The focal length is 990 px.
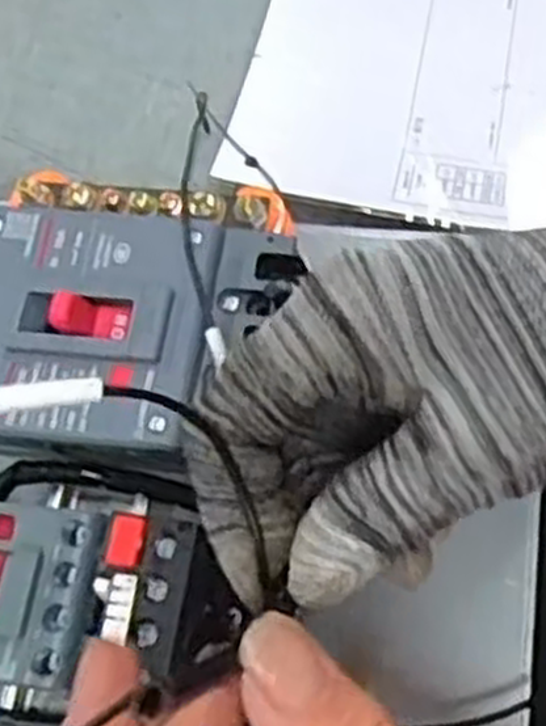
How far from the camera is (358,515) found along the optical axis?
24.1 cm

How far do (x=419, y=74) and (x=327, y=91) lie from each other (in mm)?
41

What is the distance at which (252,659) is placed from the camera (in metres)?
0.215

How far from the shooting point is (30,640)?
29.9cm

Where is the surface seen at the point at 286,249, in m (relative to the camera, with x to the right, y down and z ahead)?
(0.005, -0.038, 0.337)

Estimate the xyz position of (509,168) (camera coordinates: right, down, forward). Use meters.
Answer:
(0.096, -0.078, 0.389)

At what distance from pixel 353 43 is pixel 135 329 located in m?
0.178

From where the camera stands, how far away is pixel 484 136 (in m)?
0.399

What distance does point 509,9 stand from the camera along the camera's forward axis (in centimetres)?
41.5

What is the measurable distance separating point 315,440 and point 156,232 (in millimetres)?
101

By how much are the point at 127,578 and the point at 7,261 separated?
12.0 centimetres

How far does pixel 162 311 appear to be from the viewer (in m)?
0.325

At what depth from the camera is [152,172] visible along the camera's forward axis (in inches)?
17.12

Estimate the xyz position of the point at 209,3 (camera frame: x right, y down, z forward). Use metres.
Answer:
(-0.031, -0.166, 0.444)

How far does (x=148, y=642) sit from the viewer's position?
27.3 cm

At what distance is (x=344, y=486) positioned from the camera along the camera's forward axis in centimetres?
24.4

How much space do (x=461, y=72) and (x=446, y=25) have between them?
0.025 metres
